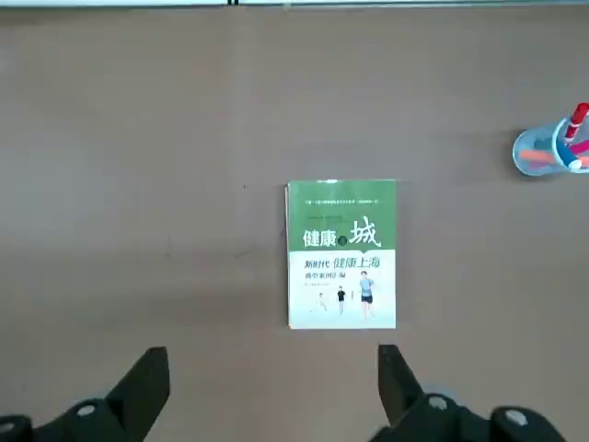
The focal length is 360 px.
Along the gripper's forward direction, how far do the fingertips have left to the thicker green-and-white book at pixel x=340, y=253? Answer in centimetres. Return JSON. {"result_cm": 41.9}
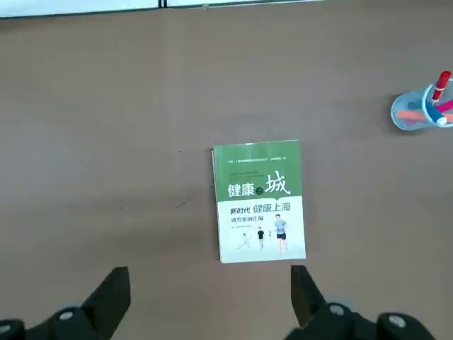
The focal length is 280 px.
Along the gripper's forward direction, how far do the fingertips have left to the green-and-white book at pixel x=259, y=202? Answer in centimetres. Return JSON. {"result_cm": 39.6}
